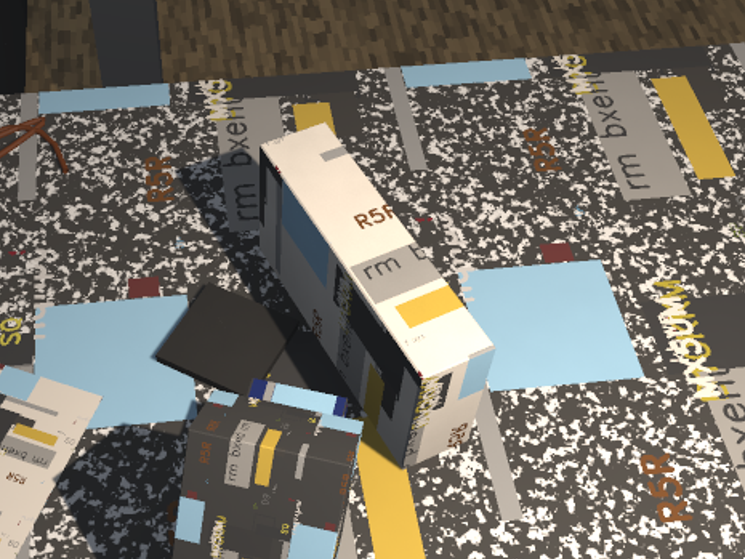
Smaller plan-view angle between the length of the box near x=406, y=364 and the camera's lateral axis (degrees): 60
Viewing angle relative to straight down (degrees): 39
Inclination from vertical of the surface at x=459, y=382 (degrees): 0
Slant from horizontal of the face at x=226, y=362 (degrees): 0
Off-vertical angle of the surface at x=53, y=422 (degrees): 90
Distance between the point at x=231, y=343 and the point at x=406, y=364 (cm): 12
